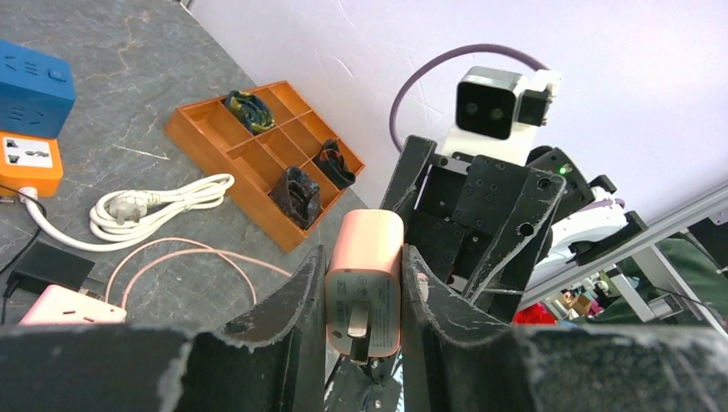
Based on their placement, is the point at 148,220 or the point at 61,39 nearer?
the point at 148,220

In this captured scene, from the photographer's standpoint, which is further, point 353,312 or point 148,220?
point 148,220

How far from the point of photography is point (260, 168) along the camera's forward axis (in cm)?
62.7

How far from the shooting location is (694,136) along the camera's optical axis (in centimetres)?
66.2

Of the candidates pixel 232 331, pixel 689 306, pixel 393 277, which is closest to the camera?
pixel 232 331

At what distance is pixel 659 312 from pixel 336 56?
3.081 feet

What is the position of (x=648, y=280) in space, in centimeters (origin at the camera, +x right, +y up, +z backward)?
(66.3, -17.4, -87.4)

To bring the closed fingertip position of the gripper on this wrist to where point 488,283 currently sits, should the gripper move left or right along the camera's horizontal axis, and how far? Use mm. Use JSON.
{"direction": "right", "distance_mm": 68}

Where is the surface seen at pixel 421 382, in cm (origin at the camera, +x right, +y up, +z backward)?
(1.0, -3.5, -7.4)

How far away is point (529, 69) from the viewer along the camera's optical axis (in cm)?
68.4

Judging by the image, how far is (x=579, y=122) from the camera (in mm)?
703

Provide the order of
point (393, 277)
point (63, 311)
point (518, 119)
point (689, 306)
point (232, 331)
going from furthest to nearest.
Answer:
point (689, 306) → point (63, 311) → point (518, 119) → point (393, 277) → point (232, 331)

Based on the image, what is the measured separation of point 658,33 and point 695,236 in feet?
1.67

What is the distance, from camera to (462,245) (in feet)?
0.85

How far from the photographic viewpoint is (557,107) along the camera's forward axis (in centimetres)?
70.4

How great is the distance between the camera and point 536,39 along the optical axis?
0.67m

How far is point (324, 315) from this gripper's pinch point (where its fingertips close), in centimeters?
5.3

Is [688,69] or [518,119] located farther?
[688,69]

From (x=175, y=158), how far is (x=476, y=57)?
560 mm

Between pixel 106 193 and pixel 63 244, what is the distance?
0.08 meters

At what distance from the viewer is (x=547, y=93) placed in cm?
23.8

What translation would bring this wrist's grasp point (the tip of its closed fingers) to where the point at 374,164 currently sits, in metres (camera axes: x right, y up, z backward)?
(0.013, 0.116, -0.702)

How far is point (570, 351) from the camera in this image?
33 mm

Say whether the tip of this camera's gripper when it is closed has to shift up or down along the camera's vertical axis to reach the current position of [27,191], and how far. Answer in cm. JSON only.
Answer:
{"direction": "up", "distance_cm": 3.3}

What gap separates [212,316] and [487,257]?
1.145 ft

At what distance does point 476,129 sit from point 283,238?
374 millimetres

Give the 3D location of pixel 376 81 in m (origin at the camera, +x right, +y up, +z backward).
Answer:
(0.014, 0.265, -0.780)
